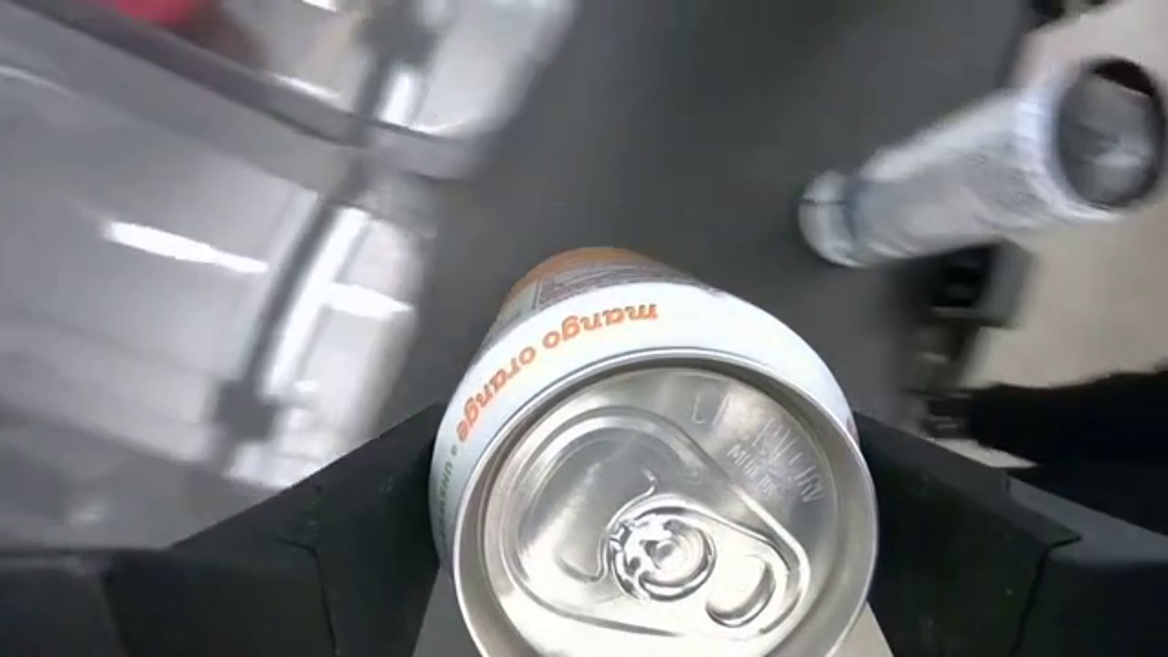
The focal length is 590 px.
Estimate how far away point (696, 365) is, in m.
0.075
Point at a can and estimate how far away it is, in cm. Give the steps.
Pixel: (654, 499)
Opposite edges: (434, 453), (858, 450)
Apparent size = √((858 - 434)² + (453 - 450)²) = 424 px
Physical size ≈ 5.7 cm
Distance from the camera = focal length × physical size / apparent size = 590 × 5.7 / 424 = 7.9 cm
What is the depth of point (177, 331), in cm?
29.1
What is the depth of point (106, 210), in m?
0.285
